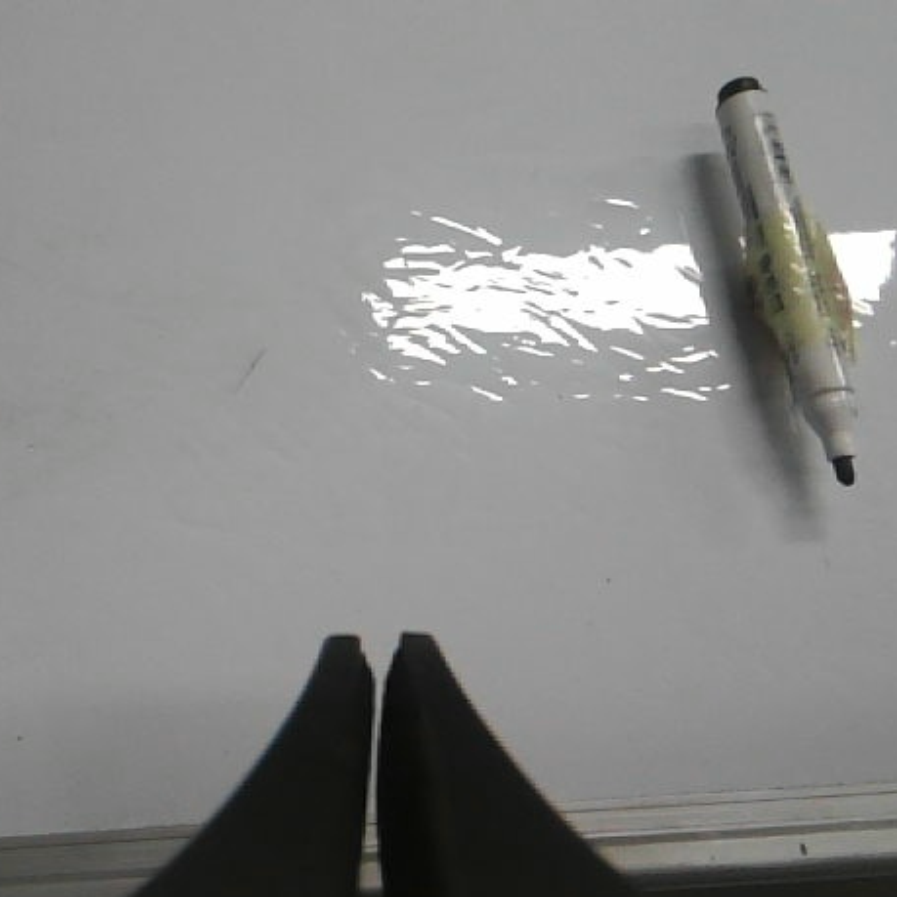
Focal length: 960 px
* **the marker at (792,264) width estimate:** 2.4cm
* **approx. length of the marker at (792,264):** 11.6cm
